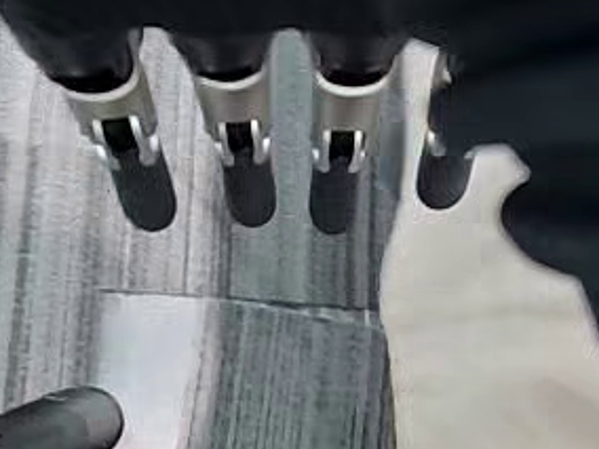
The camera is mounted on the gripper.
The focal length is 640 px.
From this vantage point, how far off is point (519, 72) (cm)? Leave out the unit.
6.3
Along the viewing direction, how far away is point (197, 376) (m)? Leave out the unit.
0.498
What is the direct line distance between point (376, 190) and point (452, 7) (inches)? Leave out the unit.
20.2
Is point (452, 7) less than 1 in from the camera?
No.
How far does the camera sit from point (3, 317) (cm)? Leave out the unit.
47.7
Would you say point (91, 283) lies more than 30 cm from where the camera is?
Yes.
